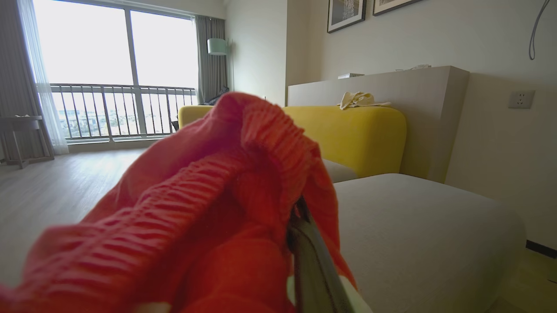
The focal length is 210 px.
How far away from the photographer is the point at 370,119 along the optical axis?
1055 millimetres

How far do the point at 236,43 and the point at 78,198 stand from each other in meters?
2.610

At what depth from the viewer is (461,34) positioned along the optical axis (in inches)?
43.21

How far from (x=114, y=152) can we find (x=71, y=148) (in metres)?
0.593

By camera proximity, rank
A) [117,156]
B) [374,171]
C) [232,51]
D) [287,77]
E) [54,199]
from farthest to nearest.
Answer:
[232,51]
[117,156]
[287,77]
[54,199]
[374,171]

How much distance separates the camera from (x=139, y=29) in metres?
2.978

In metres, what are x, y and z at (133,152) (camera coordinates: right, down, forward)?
(-1.903, -0.053, 2.817)

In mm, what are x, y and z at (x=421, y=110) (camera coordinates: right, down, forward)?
(705, -228, 1054)

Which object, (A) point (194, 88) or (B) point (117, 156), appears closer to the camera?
(B) point (117, 156)

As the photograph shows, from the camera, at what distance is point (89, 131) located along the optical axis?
9.631 feet

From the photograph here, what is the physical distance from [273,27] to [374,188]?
2.119m

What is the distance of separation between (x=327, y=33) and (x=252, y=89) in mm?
1161

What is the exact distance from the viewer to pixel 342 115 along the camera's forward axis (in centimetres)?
121.1

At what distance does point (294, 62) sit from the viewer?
215.0cm

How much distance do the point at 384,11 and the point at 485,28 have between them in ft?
2.135

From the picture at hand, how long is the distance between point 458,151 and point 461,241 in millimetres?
880

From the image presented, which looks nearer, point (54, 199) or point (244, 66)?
point (54, 199)

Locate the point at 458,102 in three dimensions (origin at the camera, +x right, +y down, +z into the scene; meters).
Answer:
(0.882, -0.265, 1.029)

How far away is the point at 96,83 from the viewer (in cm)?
286.7

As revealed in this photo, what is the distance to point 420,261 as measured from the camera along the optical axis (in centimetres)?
41.4

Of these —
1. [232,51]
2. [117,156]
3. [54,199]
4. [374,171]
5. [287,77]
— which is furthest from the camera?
[232,51]

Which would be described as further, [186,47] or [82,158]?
[186,47]

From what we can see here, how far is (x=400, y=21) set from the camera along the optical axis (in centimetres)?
138.2
